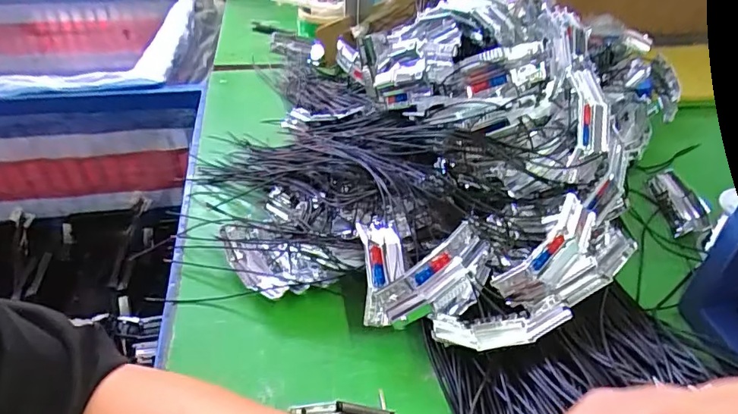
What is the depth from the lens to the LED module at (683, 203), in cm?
56.1
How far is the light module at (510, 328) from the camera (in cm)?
38.4
